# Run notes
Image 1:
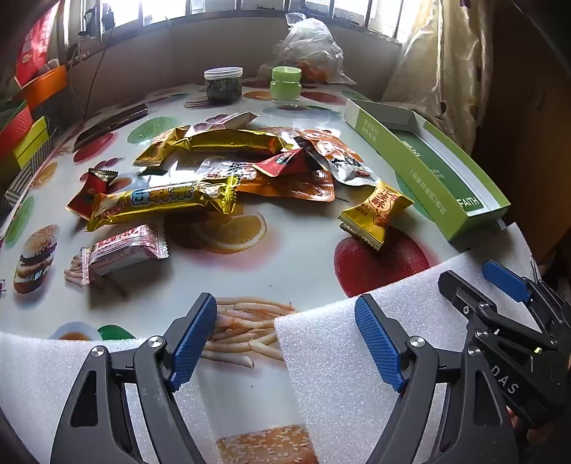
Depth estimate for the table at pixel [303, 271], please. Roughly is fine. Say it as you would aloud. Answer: fourteen centimetres
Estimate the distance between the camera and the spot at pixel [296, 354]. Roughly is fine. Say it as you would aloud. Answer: ten centimetres
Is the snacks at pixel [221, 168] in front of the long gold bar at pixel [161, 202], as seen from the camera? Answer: no
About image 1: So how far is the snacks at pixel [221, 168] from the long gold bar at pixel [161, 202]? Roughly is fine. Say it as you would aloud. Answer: seven centimetres
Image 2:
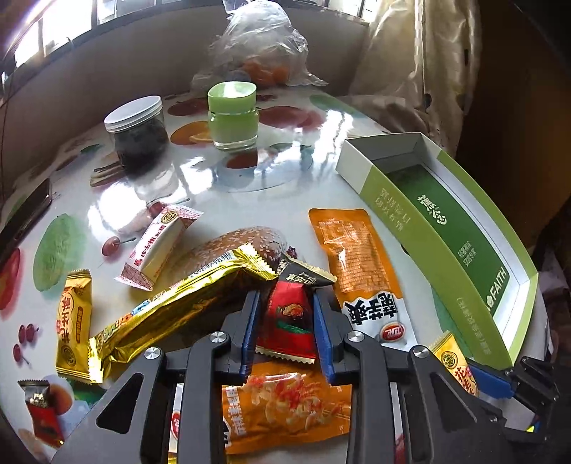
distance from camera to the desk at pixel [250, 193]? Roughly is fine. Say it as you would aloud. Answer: eighteen centimetres
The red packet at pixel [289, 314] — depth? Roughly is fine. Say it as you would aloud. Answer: eleven centimetres
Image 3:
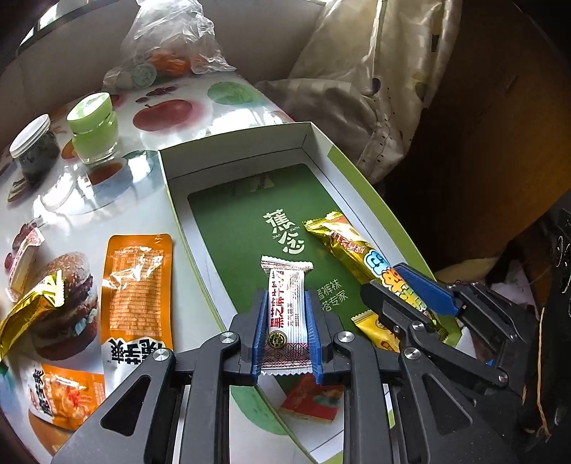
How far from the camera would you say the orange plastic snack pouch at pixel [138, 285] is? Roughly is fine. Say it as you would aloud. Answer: twelve centimetres
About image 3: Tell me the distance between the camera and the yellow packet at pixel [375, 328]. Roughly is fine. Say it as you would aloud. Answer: thirteen centimetres
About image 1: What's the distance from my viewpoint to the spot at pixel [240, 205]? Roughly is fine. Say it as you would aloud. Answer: seventeen centimetres
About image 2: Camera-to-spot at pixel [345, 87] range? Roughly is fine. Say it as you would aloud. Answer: fifty-four centimetres
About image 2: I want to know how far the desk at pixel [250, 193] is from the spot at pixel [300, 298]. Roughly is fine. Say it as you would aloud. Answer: ten centimetres
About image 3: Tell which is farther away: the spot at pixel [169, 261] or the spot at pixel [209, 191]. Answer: the spot at pixel [209, 191]
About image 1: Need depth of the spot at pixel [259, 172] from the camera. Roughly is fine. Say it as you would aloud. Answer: eighteen centimetres
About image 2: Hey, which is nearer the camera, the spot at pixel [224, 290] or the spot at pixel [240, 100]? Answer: the spot at pixel [224, 290]
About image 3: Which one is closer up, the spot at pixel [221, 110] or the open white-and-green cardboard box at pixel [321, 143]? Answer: the open white-and-green cardboard box at pixel [321, 143]
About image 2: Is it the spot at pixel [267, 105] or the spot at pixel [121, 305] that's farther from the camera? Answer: the spot at pixel [267, 105]
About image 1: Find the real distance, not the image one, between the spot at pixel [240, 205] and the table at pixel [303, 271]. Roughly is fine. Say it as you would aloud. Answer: seven centimetres
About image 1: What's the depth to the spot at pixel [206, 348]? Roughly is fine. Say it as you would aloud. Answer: ten centimetres
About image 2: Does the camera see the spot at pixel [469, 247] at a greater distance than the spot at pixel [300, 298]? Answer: yes
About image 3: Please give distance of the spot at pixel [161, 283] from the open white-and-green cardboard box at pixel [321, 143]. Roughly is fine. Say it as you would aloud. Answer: eighteen centimetres
